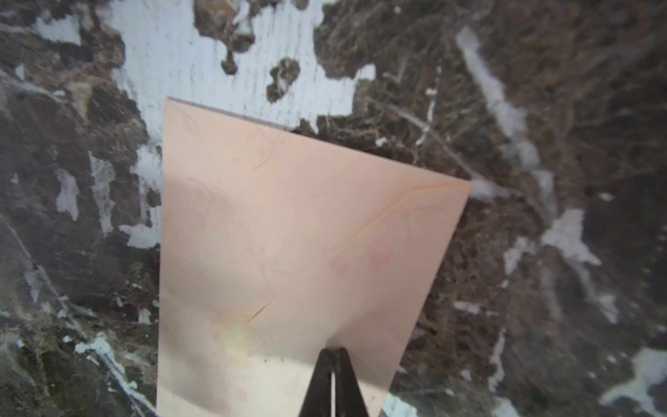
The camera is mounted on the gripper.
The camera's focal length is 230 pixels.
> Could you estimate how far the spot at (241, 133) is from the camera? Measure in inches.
It's 3.4 in away.
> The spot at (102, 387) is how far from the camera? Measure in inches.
Maybe 5.7 in.
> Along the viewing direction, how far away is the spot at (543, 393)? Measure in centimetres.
About 8.1 cm from the camera.
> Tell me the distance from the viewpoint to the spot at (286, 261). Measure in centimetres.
Roughly 9.2 cm.
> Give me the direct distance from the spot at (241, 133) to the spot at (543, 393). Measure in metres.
I get 0.137 m.
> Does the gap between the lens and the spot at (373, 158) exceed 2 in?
Yes
